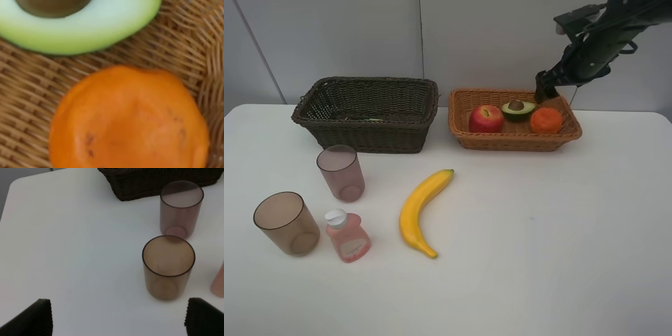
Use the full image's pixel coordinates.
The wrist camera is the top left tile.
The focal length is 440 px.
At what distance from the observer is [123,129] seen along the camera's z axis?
0.189m

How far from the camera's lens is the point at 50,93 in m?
0.245

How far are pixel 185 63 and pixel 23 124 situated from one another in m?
0.099

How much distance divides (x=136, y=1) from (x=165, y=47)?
5.7cm

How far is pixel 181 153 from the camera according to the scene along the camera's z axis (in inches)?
7.54

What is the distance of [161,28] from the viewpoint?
0.868ft

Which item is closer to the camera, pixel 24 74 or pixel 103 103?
pixel 103 103

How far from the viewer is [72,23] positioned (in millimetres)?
208

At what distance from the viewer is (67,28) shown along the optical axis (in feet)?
0.685

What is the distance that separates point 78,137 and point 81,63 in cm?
7.3

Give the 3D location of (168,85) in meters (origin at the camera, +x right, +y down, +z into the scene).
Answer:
(0.026, 0.001, 0.199)

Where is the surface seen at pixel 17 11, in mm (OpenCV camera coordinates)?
(-44, -34, 206)

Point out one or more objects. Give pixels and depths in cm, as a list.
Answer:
- tangerine (128,142): 18.9 cm

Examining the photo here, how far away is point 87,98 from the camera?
0.192m

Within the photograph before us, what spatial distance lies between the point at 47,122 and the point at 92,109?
0.060 metres

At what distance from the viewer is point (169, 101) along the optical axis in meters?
0.194
